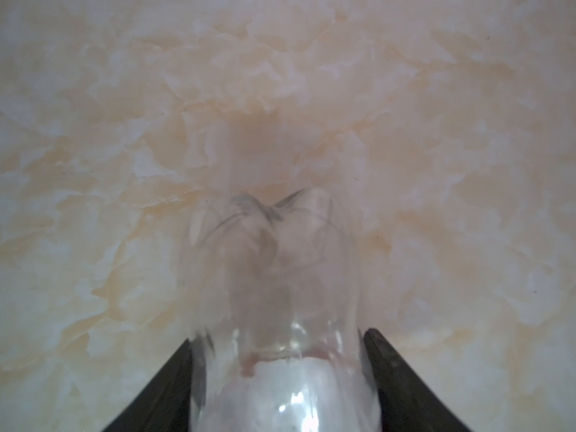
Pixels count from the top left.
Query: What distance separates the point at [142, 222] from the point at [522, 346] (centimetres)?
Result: 19.6 cm
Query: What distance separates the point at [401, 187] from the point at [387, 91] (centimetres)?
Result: 5.0 cm
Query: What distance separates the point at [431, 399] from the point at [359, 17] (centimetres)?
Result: 16.4 cm
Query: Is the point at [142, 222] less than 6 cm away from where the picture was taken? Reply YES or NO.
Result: NO
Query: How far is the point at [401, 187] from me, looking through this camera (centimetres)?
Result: 12.7 cm
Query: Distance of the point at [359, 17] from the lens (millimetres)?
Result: 133 mm
